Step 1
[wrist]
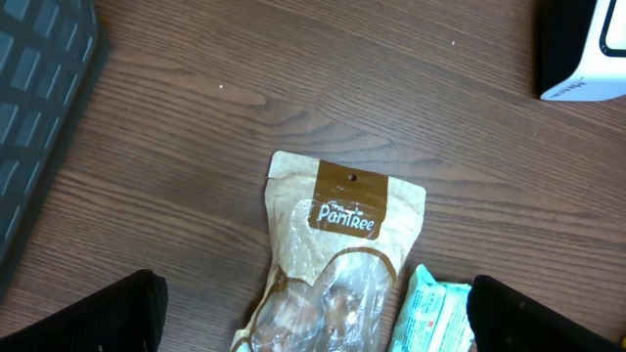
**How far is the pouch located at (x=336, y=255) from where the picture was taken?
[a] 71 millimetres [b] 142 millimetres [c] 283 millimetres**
c

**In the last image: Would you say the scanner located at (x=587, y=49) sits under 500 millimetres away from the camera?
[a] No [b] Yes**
b

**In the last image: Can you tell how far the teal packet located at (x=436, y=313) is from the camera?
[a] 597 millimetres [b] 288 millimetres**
b

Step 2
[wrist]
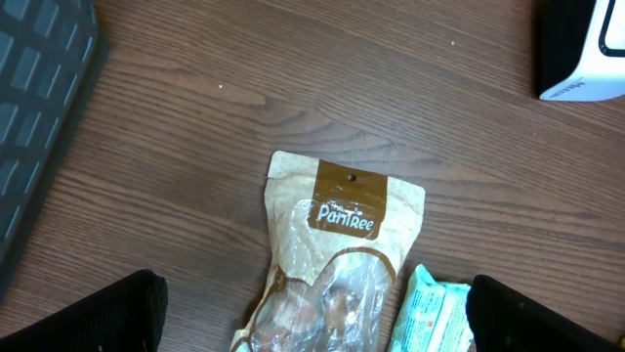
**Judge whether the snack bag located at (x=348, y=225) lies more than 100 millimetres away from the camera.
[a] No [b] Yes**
b

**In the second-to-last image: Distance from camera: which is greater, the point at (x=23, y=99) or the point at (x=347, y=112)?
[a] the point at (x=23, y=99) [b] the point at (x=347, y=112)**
b

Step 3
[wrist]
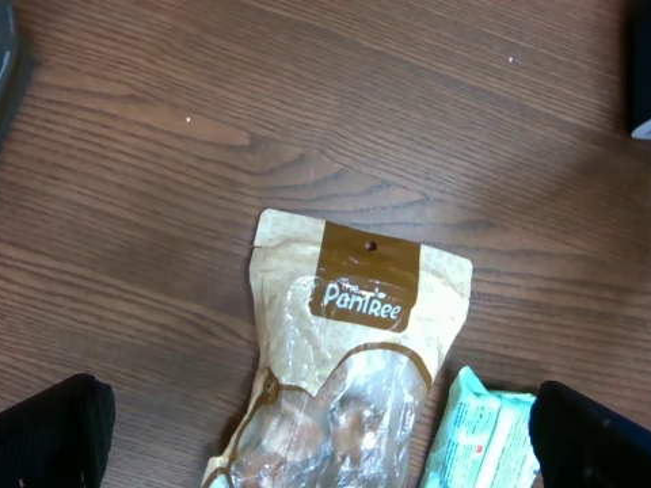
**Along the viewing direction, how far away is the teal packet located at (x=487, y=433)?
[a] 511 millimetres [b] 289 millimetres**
b

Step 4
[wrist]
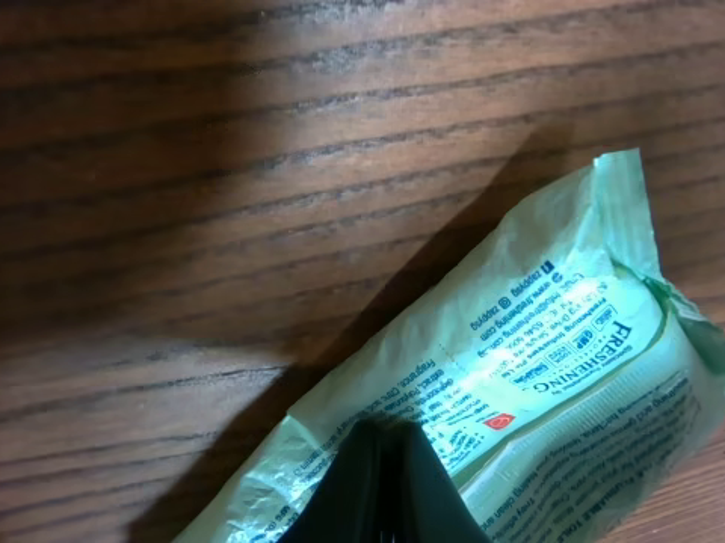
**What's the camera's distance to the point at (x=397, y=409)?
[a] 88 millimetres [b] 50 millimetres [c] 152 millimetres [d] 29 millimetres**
a

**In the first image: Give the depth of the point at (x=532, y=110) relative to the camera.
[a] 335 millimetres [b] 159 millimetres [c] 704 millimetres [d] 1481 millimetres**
a

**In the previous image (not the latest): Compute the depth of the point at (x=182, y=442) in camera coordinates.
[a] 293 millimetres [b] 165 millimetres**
a

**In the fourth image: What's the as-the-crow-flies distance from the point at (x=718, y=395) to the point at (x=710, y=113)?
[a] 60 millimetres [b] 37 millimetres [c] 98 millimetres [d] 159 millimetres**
a

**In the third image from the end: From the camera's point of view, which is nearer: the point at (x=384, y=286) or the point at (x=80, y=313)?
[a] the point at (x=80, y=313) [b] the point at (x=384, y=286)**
a

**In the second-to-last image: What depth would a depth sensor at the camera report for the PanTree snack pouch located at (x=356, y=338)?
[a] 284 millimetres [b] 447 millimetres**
a

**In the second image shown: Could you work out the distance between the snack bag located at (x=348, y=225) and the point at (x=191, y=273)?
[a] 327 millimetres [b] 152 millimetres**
b

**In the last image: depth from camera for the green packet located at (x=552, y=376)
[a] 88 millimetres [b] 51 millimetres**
a

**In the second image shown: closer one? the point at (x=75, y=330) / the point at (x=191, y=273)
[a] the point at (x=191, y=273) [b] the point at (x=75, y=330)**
b

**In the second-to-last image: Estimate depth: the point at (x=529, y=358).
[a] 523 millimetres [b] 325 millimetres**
b

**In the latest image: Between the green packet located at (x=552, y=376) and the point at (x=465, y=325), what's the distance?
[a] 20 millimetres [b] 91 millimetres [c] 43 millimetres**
a

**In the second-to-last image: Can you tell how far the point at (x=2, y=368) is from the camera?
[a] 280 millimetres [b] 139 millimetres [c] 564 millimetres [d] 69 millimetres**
a

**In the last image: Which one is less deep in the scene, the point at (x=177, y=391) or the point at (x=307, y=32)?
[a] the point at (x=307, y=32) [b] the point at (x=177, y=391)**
a

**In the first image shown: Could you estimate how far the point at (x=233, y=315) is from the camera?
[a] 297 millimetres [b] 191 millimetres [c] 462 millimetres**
a

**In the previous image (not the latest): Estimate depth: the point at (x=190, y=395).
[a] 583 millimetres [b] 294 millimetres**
b

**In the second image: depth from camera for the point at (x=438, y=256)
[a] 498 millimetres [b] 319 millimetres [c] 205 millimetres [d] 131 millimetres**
b

